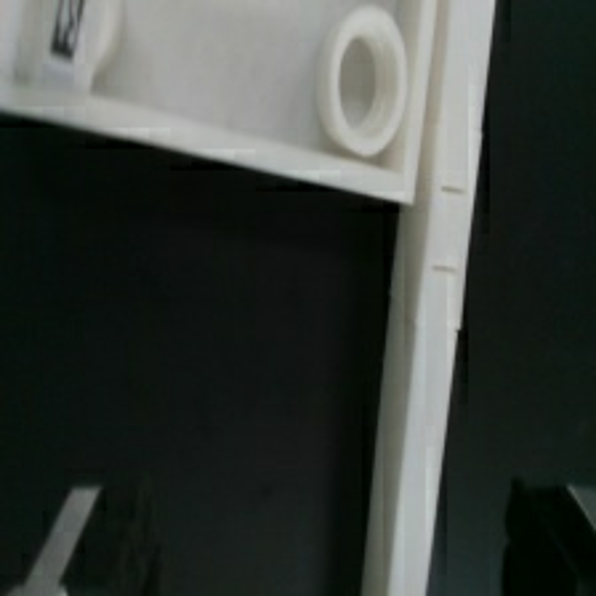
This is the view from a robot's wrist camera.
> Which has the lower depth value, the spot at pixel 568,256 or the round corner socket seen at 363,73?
It's the round corner socket seen at 363,73.
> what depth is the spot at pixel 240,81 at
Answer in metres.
Its depth is about 0.185 metres.
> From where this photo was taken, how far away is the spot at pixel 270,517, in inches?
About 8.7 inches.
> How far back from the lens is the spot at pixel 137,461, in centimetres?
20.2 centimetres, roughly.
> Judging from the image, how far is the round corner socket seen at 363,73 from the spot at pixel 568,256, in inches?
Somewhere around 5.3 inches.
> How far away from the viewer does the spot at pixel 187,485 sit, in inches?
Estimated at 8.2 inches.
